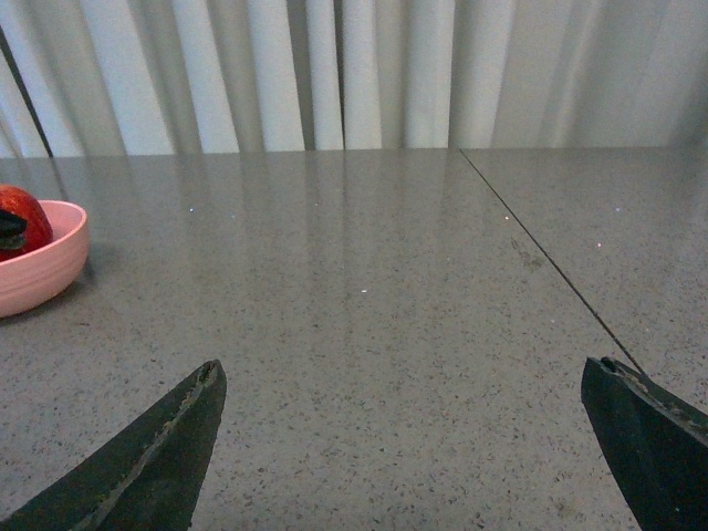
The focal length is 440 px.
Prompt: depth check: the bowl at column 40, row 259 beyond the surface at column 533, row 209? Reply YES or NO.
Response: NO

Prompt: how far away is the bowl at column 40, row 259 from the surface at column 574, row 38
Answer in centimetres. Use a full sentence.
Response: Measured in 3D, the distance from the surface at column 574, row 38 to the bowl at column 40, row 259 is 74.3 centimeters.

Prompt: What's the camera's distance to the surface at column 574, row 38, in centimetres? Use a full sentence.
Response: The distance between the camera and the surface at column 574, row 38 comes out to 66.1 centimeters.

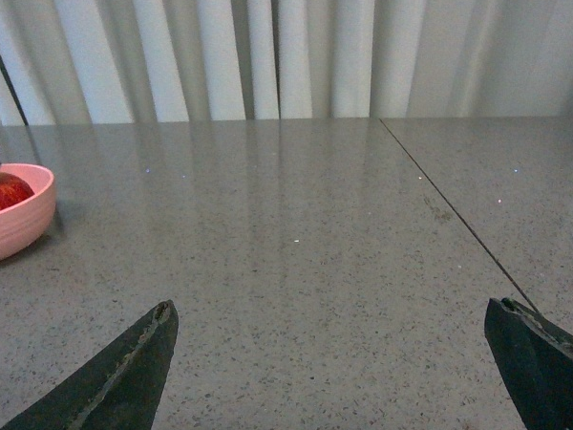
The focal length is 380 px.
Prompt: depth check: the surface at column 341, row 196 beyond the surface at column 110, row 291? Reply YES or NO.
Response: YES

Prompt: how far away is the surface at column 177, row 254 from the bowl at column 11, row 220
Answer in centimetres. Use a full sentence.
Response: Measured in 3D, the distance from the bowl at column 11, row 220 to the surface at column 177, row 254 is 12.8 centimeters.

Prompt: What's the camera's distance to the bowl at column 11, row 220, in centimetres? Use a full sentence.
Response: The distance between the camera and the bowl at column 11, row 220 comes out to 29.4 centimeters.

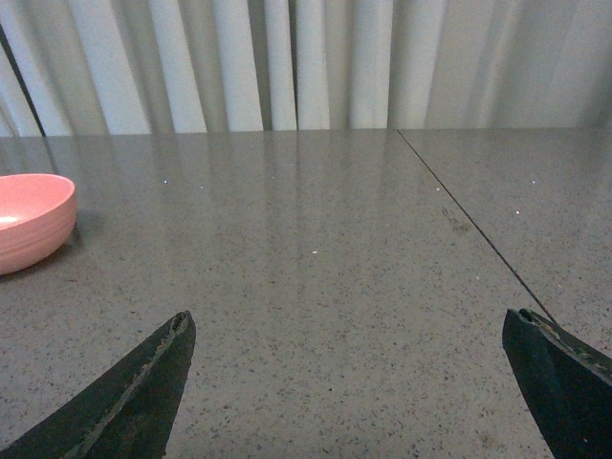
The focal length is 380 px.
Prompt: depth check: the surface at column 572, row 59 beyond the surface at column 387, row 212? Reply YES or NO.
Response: YES

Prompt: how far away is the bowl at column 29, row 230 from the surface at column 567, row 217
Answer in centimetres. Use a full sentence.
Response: Measured in 3D, the distance from the surface at column 567, row 217 to the bowl at column 29, row 230 is 50.9 centimeters.

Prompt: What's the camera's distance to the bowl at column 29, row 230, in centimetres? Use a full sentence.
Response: The distance between the camera and the bowl at column 29, row 230 comes out to 29.2 centimeters.

